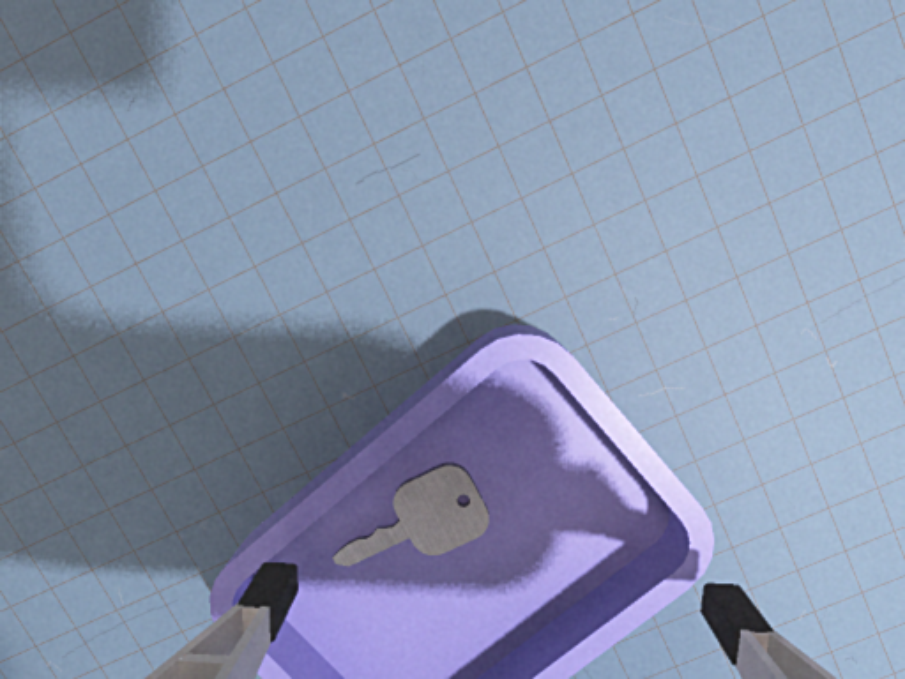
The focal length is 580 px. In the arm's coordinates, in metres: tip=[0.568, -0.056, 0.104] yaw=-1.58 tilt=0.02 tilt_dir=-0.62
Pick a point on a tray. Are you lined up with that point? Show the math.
Tray: at (534, 554)
Spot straight below the gripper: (492, 534)
Error right in the picture ≈ 0.013 m
Error up in the picture ≈ -0.006 m
Picture right, in the arm's axes = (cos(yaw), sin(yaw)) = (cos(-1.58), sin(-1.58)) = (-0.009, -1.000)
Picture up, in the arm's axes = (-sin(yaw), cos(yaw)) = (1.000, -0.009)
Move = error right × picture right + error up × picture up = 0.013 × (-0.009, -1.000) + (-0.006) × (1.000, -0.009) = (-0.006, -0.013) m
Target = tip + move = (0.568, -0.056) + (-0.006, -0.013) = (0.562, -0.069) m
Distance to move = √((-0.006)² + (-0.013)²) = 0.014 m
Lined up (within 0.02 m)? 0.014 < 0.02, so yes
